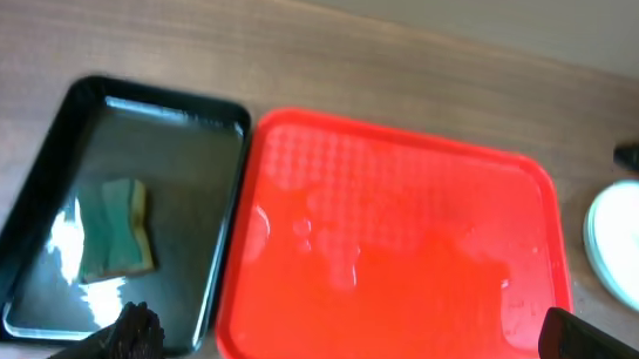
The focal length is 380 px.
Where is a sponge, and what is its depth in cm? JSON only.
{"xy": [117, 256], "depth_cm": 35.2}
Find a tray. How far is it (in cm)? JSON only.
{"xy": [164, 136], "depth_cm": 42.6}
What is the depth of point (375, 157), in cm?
48.3
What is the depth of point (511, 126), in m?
0.564
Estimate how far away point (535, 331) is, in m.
0.449
